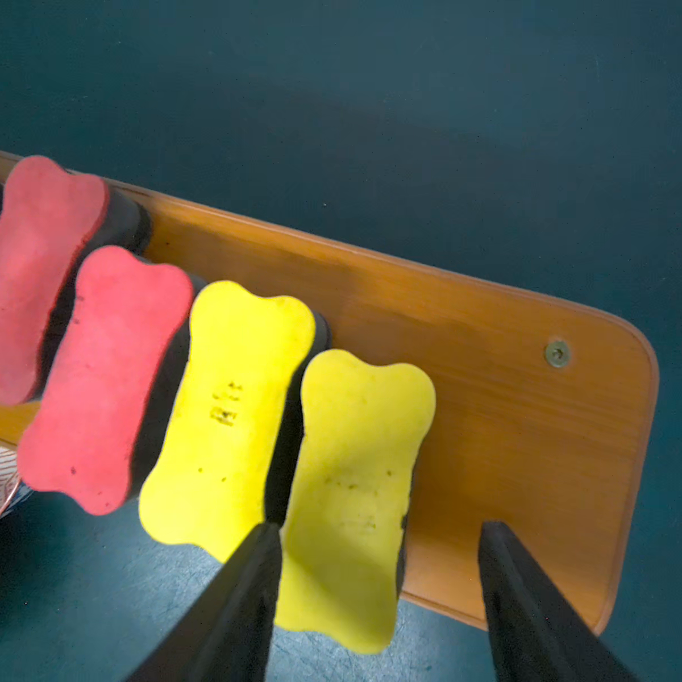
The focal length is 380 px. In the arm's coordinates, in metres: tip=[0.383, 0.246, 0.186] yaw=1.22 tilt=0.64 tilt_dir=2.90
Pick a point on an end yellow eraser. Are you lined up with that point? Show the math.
End yellow eraser: pixel (356, 461)
Going straight down, the gripper lands at: (384, 550)
Error right in the image ≈ -0.008 m
Error up in the image ≈ 0.021 m
Image right, in the arm's axes = (cos(yaw), sin(yaw)) = (cos(1.22), sin(1.22)) = (0.344, 0.939)
Image up, in the arm's axes = (-sin(yaw), cos(yaw)) = (-0.939, 0.344)
Move = error right * image right + error up * image up = -0.008 * (0.344, 0.939) + 0.021 * (-0.939, 0.344) = (-0.022, 0.000) m
Target = tip + move = (0.383, 0.246) + (-0.022, 0.000) = (0.361, 0.246) m
Length of the move = sqrt((-0.022)^2 + 0.000^2) = 0.022 m
Lined up (within 0.02 m)? 0.022 >= 0.02, so no
